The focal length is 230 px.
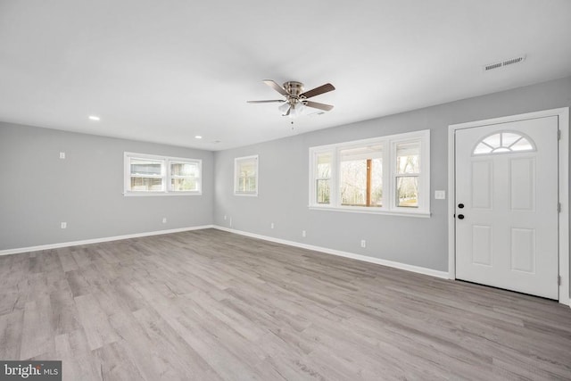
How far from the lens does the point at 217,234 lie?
685 cm

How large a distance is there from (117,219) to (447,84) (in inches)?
289

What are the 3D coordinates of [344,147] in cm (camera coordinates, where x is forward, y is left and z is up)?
(475, -120, 87)

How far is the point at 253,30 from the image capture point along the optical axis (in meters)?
1.96

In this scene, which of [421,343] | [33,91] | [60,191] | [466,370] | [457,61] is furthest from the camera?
[60,191]

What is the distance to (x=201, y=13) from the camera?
1785mm

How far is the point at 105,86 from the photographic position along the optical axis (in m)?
3.01

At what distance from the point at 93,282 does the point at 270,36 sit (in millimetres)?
3868

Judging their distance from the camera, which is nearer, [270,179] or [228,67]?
[228,67]

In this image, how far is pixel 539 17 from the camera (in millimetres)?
1806

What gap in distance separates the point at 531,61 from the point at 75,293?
5.80 metres

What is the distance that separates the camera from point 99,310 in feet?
8.30

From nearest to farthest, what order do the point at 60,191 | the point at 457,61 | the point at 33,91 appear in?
1. the point at 457,61
2. the point at 33,91
3. the point at 60,191

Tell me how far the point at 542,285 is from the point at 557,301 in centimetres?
19

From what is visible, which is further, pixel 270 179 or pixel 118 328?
pixel 270 179

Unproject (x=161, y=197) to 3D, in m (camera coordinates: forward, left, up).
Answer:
(6.83, 3.62, -0.21)

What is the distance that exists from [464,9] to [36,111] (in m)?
5.96

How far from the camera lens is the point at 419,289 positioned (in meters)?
3.11

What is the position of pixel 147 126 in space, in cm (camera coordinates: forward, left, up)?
(488, 287, 134)

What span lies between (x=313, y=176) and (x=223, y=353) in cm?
392

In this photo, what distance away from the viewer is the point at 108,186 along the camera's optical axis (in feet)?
19.3

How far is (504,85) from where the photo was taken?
2.95 metres

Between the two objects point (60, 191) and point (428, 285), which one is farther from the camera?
point (60, 191)
